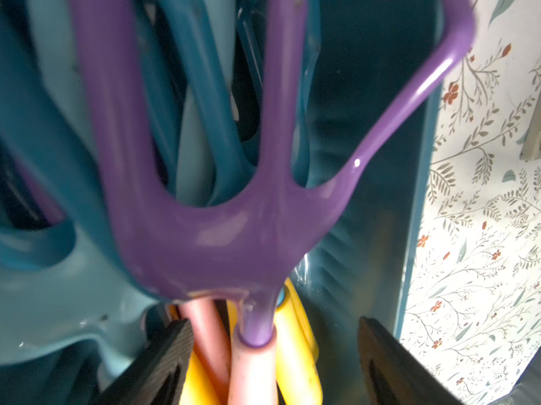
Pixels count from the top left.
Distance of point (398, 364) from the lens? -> Roughly 6.8 cm.
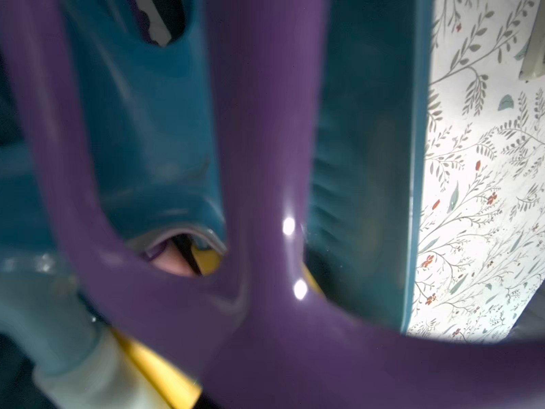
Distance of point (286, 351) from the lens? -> Roughly 7.0 cm.
